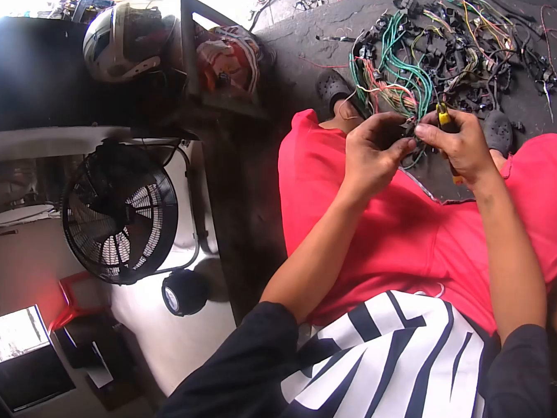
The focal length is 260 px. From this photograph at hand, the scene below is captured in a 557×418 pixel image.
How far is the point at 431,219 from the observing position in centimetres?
34.0

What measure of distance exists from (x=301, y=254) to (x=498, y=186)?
26.7cm

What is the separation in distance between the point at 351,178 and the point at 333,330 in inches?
8.54

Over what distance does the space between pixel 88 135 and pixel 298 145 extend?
0.871 meters

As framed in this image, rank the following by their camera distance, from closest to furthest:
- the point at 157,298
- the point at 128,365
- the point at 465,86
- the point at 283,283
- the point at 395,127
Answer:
the point at 395,127
the point at 283,283
the point at 465,86
the point at 157,298
the point at 128,365

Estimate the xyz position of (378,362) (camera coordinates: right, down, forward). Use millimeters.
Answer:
(108, 166, 225)

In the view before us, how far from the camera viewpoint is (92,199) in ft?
2.937

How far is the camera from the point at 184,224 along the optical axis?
117.1 centimetres

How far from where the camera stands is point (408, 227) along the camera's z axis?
0.344m

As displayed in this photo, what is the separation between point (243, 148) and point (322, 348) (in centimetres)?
87.0

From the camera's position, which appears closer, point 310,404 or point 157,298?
point 310,404

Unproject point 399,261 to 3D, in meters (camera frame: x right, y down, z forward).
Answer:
(0.169, 0.075, 0.326)

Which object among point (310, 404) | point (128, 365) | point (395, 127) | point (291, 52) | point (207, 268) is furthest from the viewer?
point (128, 365)

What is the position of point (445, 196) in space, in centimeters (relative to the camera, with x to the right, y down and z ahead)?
(55.4, -3.9, 71.7)

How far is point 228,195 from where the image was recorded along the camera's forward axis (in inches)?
42.51

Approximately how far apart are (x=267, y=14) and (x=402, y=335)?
1.844 metres

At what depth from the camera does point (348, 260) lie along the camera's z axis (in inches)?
13.88

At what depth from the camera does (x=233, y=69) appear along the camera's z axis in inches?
29.79

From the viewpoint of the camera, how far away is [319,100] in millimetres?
858

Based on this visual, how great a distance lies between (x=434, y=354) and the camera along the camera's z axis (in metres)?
0.226

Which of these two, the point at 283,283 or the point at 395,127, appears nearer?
the point at 395,127

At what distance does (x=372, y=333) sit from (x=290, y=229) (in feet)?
0.691
